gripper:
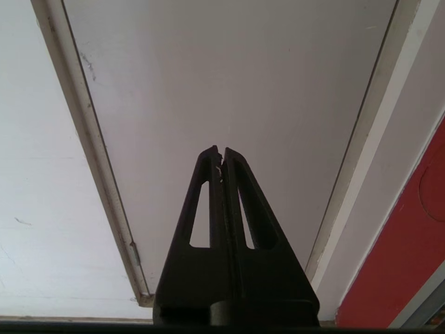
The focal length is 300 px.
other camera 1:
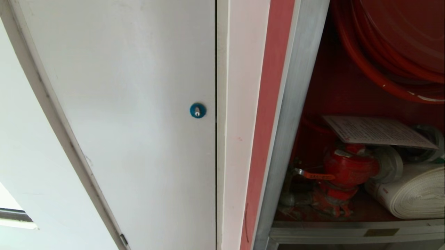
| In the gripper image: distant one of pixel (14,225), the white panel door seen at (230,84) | pixel (14,225) |
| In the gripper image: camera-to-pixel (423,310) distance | 638 mm |
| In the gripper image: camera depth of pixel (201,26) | 481 mm |
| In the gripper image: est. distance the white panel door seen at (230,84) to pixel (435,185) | 411 mm |
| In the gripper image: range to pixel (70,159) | 601 mm |
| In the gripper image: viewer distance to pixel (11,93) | 505 mm |
